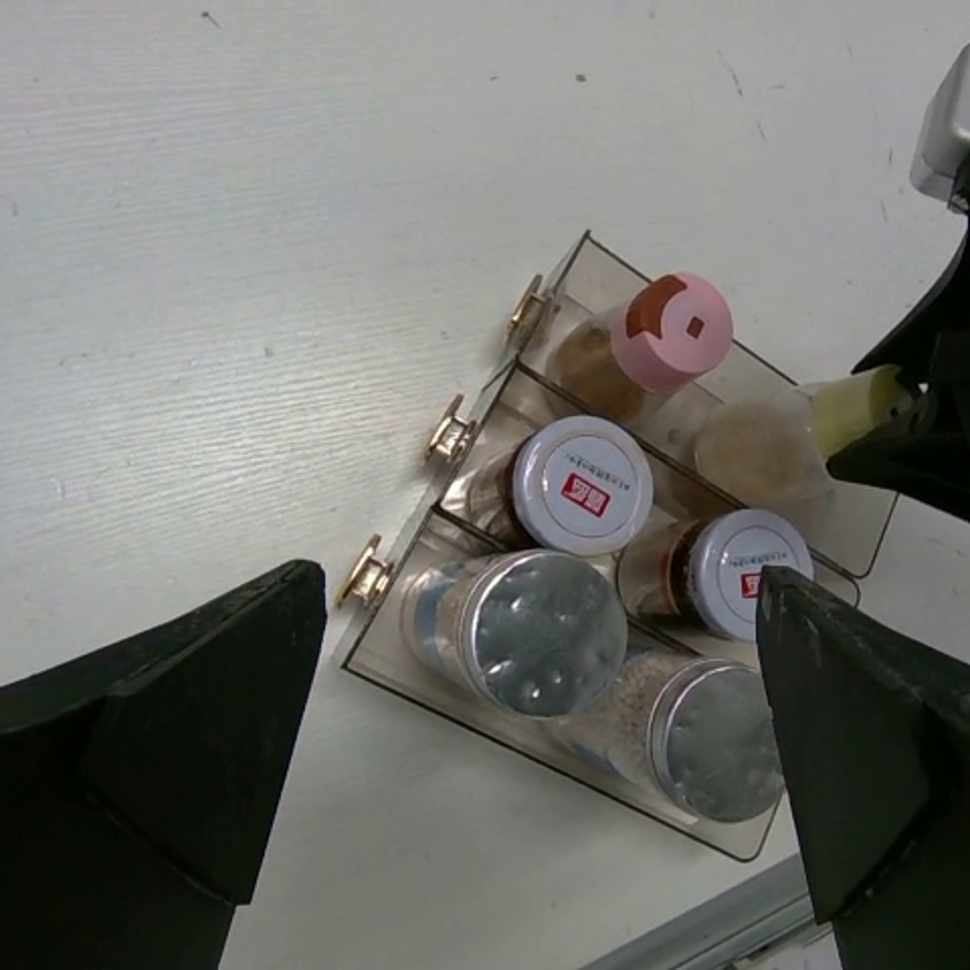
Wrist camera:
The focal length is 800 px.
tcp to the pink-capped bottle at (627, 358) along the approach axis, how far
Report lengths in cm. ~19.3 cm
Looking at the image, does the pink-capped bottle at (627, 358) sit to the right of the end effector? Yep
